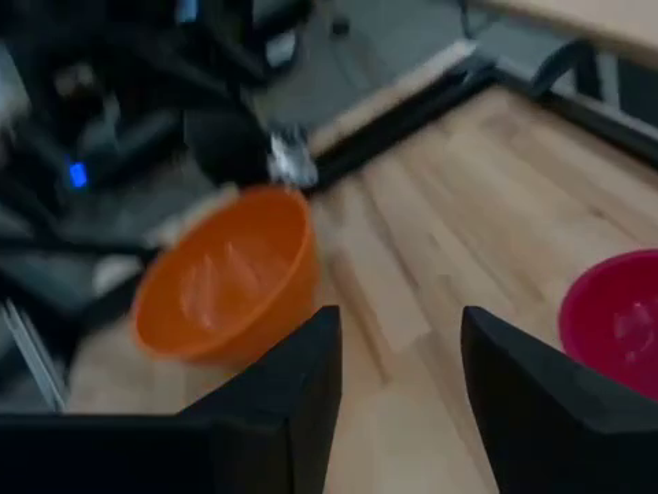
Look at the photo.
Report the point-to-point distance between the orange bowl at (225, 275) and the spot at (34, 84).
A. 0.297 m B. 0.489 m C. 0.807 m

A. 0.297 m

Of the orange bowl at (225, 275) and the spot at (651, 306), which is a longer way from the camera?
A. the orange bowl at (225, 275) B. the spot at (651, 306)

A. the orange bowl at (225, 275)

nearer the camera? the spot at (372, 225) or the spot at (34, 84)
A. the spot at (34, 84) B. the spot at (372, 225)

A. the spot at (34, 84)

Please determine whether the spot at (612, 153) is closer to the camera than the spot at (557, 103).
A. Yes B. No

A. Yes

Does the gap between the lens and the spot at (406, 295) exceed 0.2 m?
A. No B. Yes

B. Yes

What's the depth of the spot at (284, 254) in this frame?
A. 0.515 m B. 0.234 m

A. 0.515 m

